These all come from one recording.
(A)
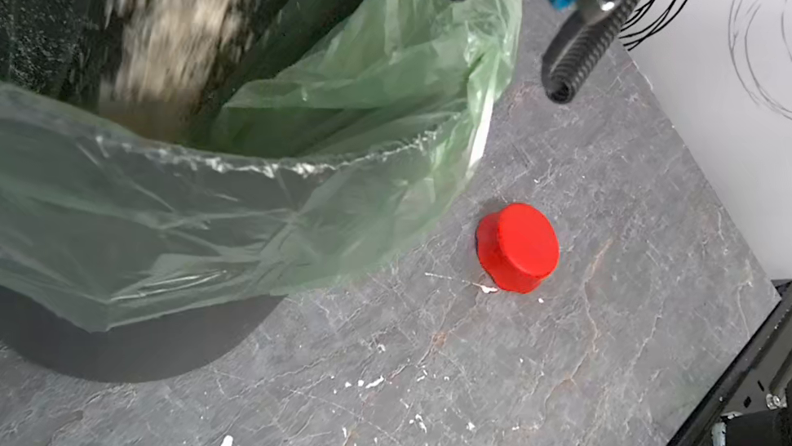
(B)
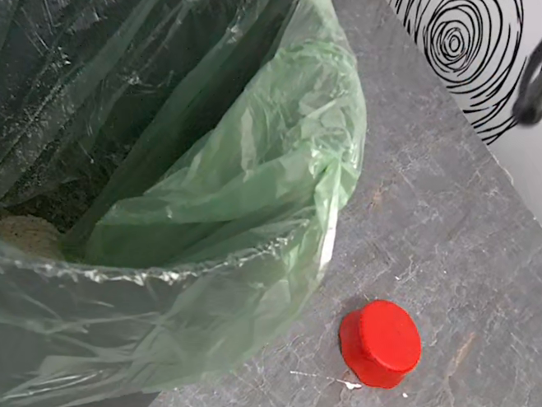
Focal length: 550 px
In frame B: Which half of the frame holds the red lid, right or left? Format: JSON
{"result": "right"}
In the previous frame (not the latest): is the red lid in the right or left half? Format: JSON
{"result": "right"}
